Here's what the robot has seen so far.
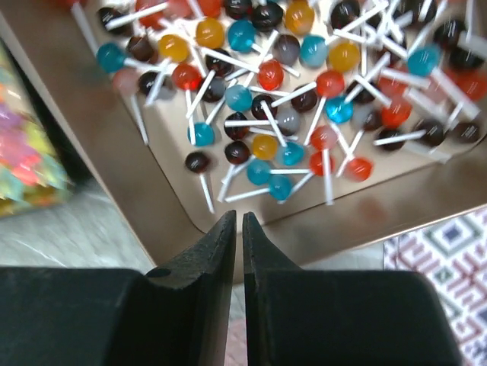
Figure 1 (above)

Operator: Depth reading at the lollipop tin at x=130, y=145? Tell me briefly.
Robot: Somewhere near 15.8 cm.
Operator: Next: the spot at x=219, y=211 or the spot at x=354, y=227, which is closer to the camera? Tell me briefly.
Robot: The spot at x=354, y=227 is in front.
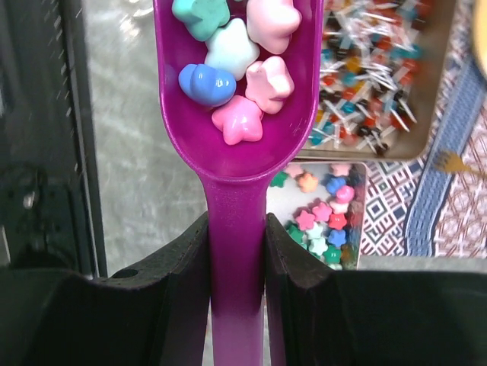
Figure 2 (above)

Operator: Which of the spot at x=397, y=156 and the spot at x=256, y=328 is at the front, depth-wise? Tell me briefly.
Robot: the spot at x=256, y=328
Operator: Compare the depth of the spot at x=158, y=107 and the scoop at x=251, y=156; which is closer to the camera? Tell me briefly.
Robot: The scoop at x=251, y=156 is the nearer one.
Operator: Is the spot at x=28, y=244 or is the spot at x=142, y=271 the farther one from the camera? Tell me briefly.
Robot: The spot at x=28, y=244 lies farther out.
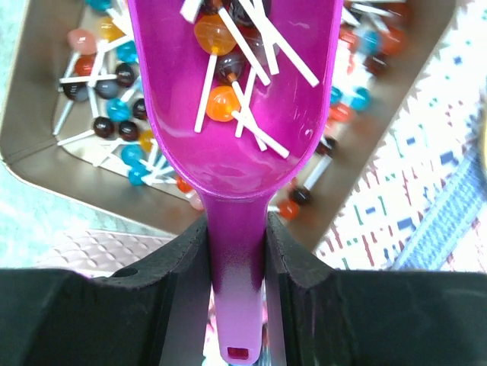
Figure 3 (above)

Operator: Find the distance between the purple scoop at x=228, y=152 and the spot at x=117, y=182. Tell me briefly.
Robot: Close to 11.3 cm.
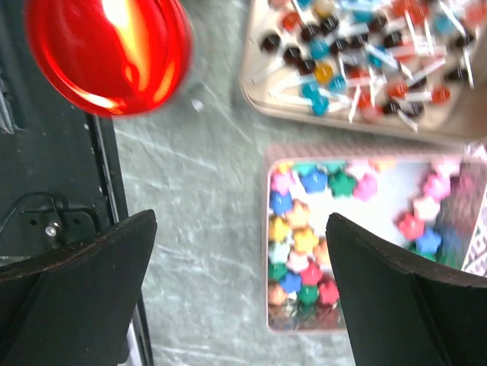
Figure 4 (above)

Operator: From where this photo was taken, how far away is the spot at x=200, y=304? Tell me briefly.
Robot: 32.7 cm, roughly.
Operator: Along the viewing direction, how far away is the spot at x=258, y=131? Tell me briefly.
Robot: I'd estimate 25.7 cm.
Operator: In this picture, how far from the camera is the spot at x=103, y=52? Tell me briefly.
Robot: About 12.3 cm from the camera.
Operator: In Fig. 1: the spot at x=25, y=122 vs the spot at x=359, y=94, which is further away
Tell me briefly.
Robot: The spot at x=25, y=122, by depth.
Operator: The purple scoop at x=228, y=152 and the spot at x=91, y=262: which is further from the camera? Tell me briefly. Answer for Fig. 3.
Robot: The spot at x=91, y=262, by depth.
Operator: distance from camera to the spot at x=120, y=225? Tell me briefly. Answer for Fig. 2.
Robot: It's about 34.7 cm away.
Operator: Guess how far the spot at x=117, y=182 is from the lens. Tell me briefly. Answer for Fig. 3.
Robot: 20.0 cm or so.
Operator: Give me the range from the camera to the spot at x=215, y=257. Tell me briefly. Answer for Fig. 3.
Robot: It's about 11.7 cm away.
